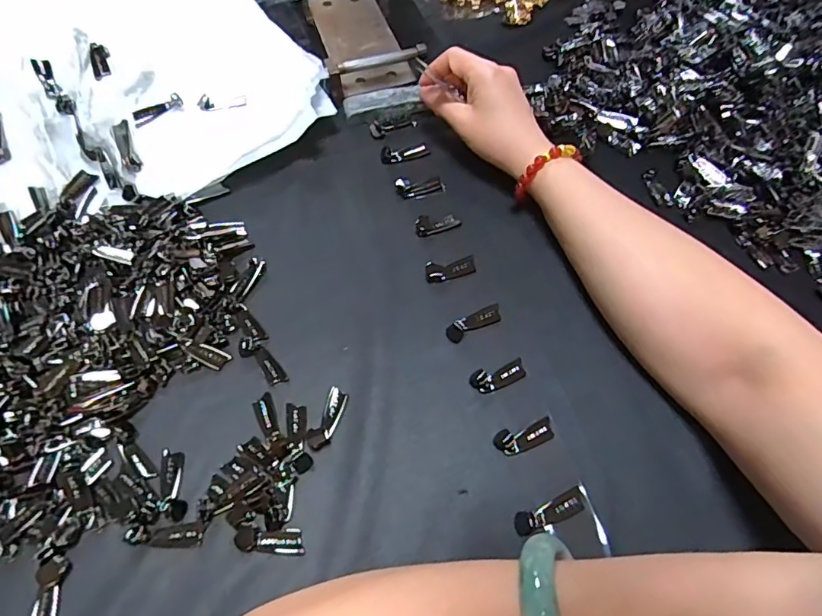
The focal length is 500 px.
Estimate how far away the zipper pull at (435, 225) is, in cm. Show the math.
Edge pixels: (415, 227), (460, 220)
Actual span ≈ 3.6 cm
Span in the image = √((460 - 415)² + (227 - 220)²) = 46 px
Depth = focal length · actual span / span in the image = 500 · 3.6 / 46 = 39.1 cm
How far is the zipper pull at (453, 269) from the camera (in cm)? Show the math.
Edge pixels: (425, 273), (475, 265)
Actual span ≈ 3.7 cm
Span in the image = √((475 - 425)² + (273 - 265)²) = 51 px
Depth = focal length · actual span / span in the image = 500 · 3.7 / 51 = 36.3 cm
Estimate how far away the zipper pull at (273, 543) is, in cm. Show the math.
Edge pixels: (233, 538), (302, 543)
Actual span ≈ 3.8 cm
Span in the image = √((302 - 233)² + (543 - 538)²) = 69 px
Depth = focal length · actual span / span in the image = 500 · 3.8 / 69 = 27.5 cm
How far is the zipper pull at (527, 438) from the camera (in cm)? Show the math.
Edge pixels: (494, 446), (552, 428)
Actual span ≈ 3.7 cm
Span in the image = √((552 - 494)² + (446 - 428)²) = 61 px
Depth = focal length · actual span / span in the image = 500 · 3.7 / 61 = 30.3 cm
